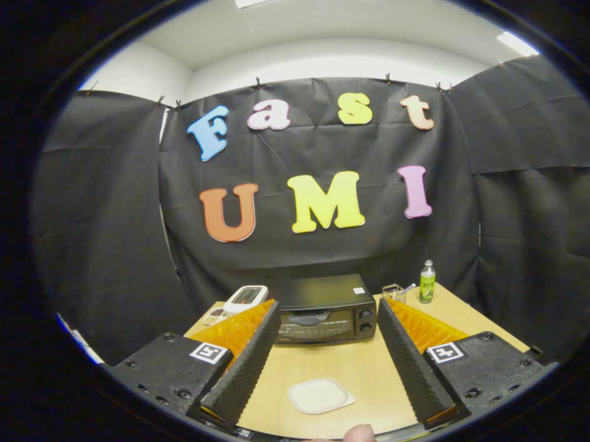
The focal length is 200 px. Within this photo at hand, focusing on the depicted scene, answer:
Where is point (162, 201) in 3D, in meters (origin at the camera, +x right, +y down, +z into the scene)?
(-0.770, -0.126, 0.956)

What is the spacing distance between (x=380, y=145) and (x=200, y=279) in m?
1.271

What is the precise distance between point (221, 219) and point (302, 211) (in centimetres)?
41.5

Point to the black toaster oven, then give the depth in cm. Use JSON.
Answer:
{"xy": [326, 314], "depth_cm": 49.0}

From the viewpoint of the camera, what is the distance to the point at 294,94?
37.19 inches

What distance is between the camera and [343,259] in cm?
92.9

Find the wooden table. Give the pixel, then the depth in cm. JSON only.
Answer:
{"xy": [362, 370], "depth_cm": 37.2}

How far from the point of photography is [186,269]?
0.988 m

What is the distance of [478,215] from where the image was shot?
80.4cm

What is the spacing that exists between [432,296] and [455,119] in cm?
122.3

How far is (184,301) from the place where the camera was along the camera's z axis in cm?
94.8

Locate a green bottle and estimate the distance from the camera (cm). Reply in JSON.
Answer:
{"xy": [427, 282], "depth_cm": 60.4}

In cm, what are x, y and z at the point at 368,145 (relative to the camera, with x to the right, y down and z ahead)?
(36.6, -45.1, 92.3)

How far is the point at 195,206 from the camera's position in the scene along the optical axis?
0.981 m

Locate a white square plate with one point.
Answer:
(320, 395)

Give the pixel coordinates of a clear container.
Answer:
(393, 292)

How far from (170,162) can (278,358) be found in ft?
3.965

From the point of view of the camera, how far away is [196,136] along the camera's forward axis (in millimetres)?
984

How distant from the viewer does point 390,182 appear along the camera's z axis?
0.908 m
